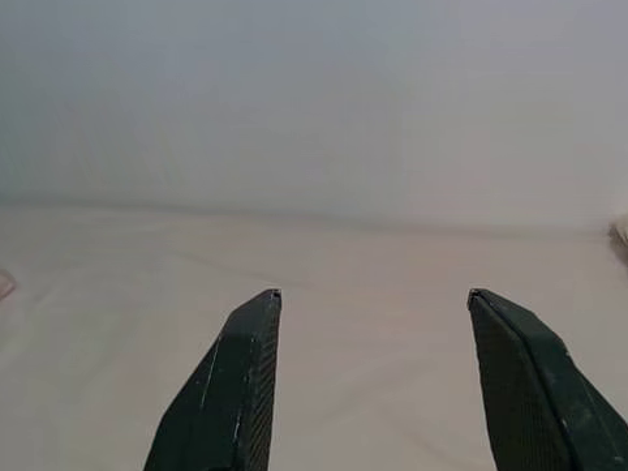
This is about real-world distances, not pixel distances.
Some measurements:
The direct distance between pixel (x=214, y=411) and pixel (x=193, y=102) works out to eighty-four centimetres.
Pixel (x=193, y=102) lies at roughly eighty-six centimetres from the camera.
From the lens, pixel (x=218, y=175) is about ninety-one centimetres away.
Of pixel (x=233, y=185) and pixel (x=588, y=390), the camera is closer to pixel (x=588, y=390).
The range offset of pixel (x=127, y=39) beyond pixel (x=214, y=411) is seventy-six centimetres.
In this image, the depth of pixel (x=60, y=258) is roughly eighty-four centimetres.
